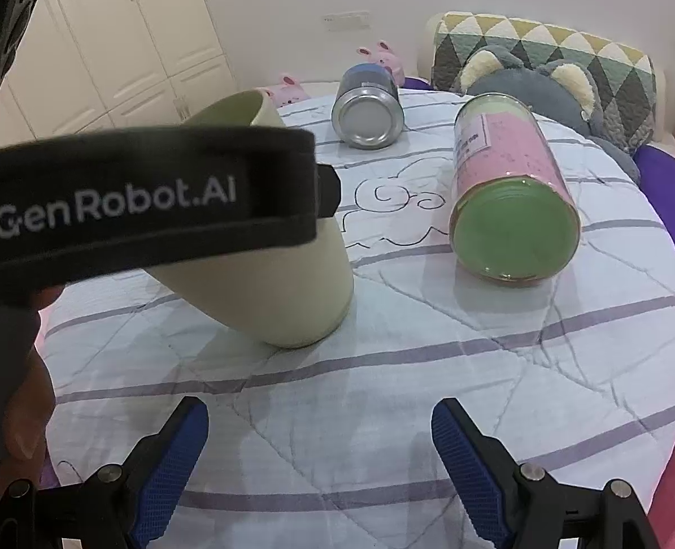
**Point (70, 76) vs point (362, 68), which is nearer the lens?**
point (362, 68)

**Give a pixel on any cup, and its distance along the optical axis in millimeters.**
(268, 270), 114 millimetres

